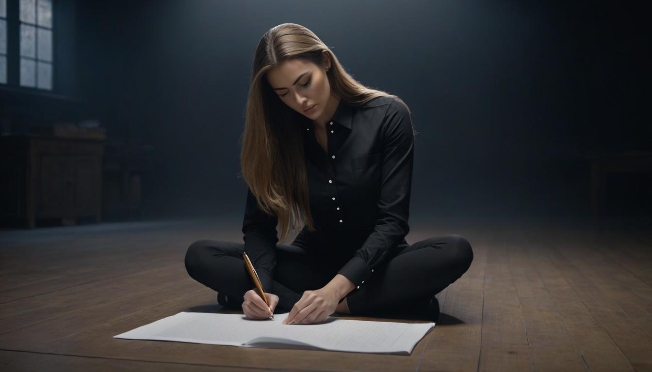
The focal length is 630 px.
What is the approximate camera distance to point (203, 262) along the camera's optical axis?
168cm

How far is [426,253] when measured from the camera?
1562 millimetres

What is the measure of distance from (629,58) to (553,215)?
7.33ft

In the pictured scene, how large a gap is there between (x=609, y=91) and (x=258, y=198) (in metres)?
6.56

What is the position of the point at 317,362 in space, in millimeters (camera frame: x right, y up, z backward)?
(-15, -329, -1183)

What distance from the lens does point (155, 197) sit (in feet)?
26.3

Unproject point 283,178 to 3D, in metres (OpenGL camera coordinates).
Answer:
(-0.11, 0.02, -1.69)

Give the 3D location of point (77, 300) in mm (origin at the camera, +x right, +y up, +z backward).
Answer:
(-755, -347, -1928)

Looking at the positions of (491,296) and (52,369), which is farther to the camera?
(491,296)

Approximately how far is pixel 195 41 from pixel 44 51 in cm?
185

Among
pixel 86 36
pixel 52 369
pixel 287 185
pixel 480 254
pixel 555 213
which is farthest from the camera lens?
pixel 86 36

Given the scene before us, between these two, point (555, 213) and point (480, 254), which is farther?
point (555, 213)

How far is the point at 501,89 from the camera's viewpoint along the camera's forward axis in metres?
7.60

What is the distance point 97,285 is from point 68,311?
50cm

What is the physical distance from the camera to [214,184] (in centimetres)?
818

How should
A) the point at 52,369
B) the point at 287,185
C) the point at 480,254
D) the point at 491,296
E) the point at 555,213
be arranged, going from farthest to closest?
the point at 555,213 → the point at 480,254 → the point at 491,296 → the point at 287,185 → the point at 52,369

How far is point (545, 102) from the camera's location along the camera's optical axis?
7500 mm

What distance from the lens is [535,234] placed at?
170 inches

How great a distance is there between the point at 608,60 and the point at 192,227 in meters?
5.09

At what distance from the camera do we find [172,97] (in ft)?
26.6

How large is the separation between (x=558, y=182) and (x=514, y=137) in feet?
2.41

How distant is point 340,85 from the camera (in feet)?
5.56

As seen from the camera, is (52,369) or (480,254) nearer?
(52,369)
